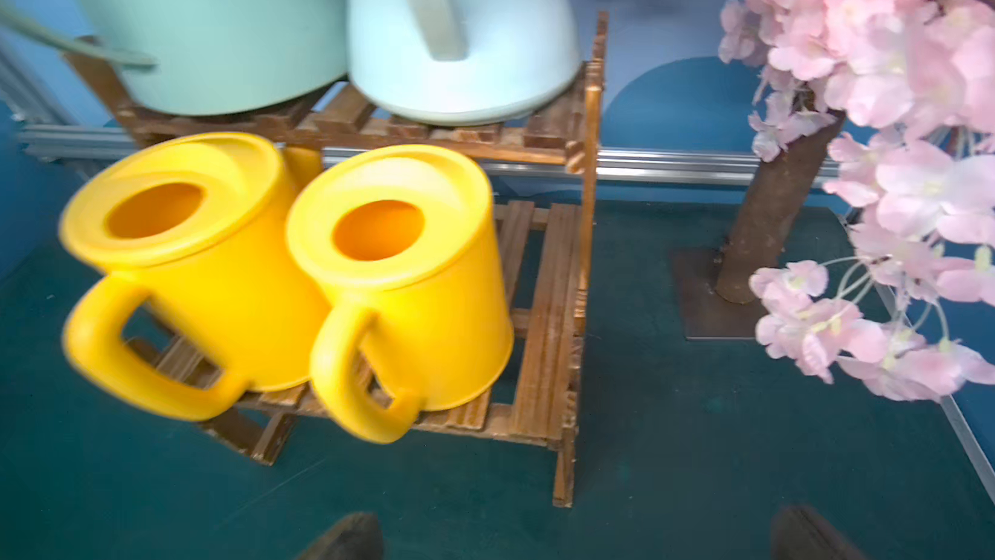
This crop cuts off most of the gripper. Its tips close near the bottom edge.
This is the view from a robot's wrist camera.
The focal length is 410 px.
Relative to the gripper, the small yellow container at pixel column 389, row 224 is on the left.
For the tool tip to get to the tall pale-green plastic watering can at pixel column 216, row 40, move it 185 millimetres to the left, 112 millimetres up and 185 millimetres forward.
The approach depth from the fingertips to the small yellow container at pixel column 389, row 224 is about 143 millimetres.
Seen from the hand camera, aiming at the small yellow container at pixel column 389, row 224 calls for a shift up.
